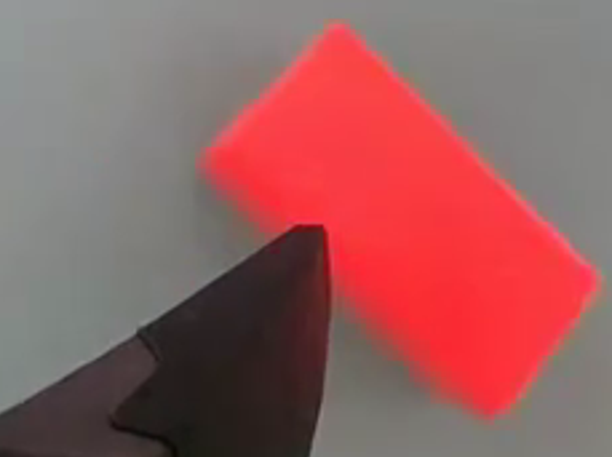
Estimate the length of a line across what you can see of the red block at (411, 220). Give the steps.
True size: about 3.0 cm
Edges: (340, 297), (475, 153)
Size in pixels = sqrt((475 - 340)^2 + (297 - 153)^2) = 197 px
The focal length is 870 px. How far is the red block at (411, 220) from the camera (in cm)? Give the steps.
Distance from the camera = focal length * true size / size in pixels = 870 * 3.0 / 197 = 13.2 cm
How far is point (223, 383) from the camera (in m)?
0.072
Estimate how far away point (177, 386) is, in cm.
6.7
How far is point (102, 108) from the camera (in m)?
0.147
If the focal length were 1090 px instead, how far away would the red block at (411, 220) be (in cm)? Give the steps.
Distance from the camera = focal length * true size / size in pixels = 1090 * 3.0 / 197 = 16.6 cm
